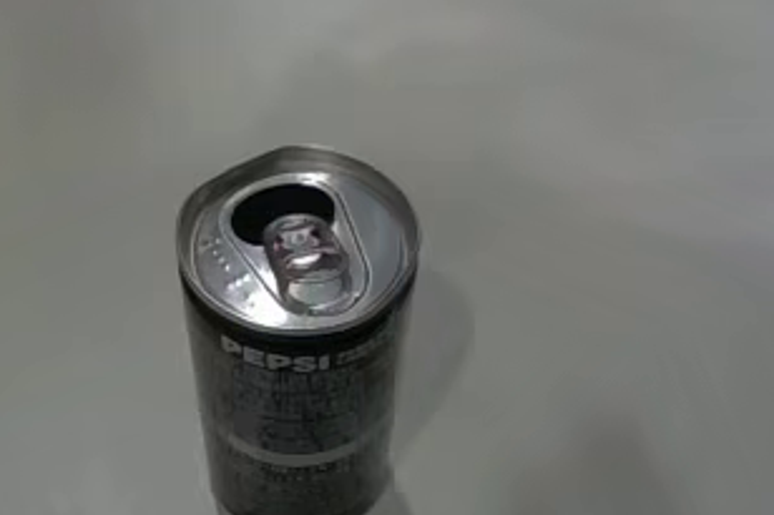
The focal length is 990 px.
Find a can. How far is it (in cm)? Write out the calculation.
Position in the image: (297, 295)
Edges: (192, 341), (400, 341)
Size in pixels = 400 - 192 = 208 px
Actual size ≈ 4.7 cm
Distance from the camera = focal length · actual size / size in pixels = 990 · 4.7 / 208 = 22.4 cm
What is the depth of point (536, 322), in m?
0.33
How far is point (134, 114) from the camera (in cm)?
38.9
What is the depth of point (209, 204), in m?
0.22
